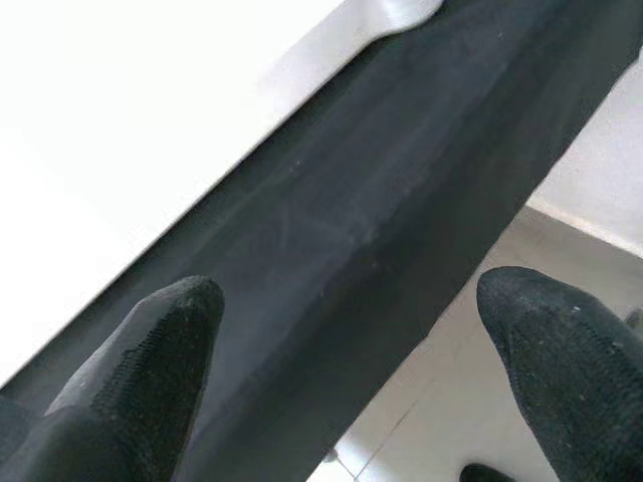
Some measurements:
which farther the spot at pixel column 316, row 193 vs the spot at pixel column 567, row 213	the spot at pixel column 567, row 213
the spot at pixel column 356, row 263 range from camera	20.9 cm
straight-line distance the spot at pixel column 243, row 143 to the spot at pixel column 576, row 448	23.4 cm
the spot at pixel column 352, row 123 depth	24.6 cm
